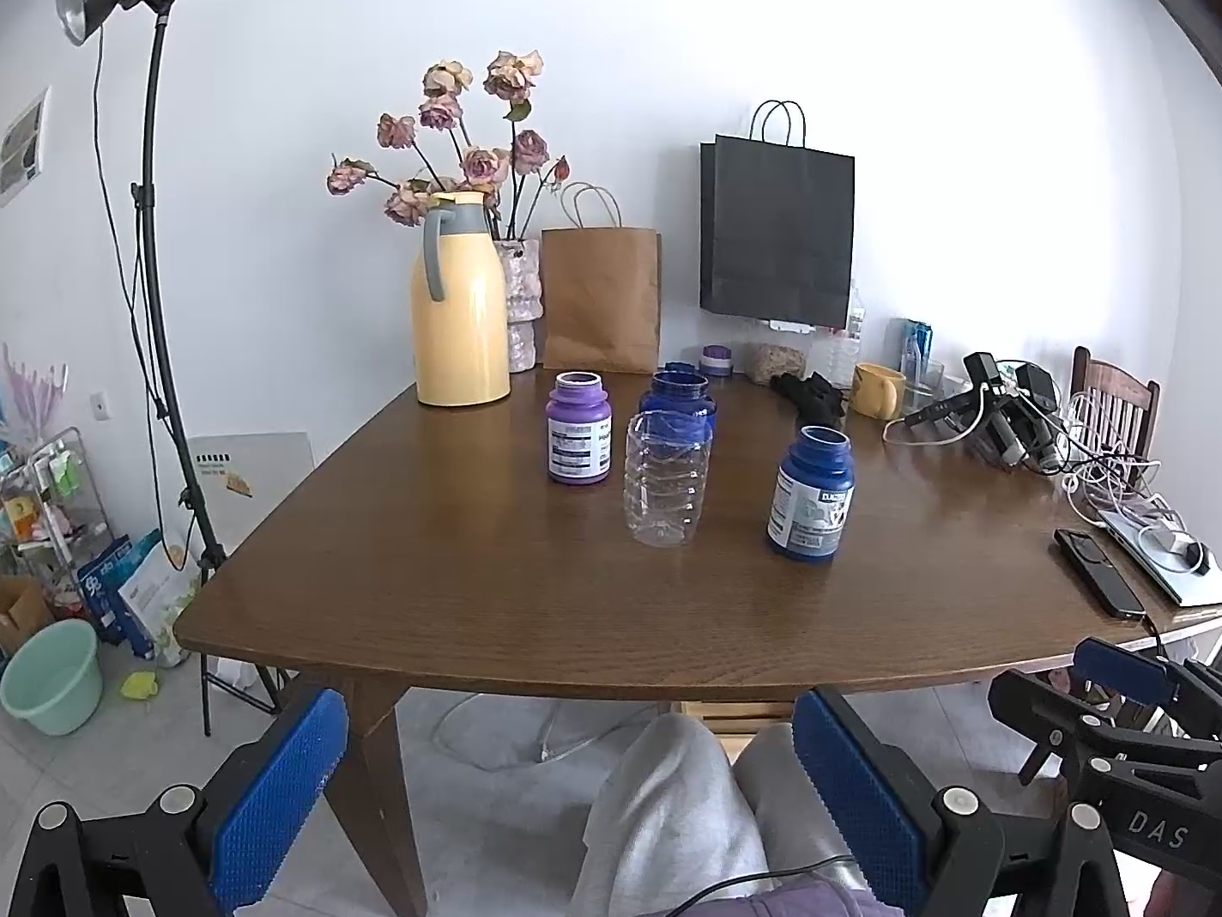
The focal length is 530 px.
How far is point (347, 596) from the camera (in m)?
0.35
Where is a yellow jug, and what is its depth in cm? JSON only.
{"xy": [459, 276], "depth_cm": 62.7}
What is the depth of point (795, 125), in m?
0.68
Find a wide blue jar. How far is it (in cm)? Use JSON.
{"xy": [683, 392], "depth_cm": 53.3}
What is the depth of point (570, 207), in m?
0.82
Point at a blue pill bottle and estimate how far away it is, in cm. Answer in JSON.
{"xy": [812, 497], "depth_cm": 36.5}
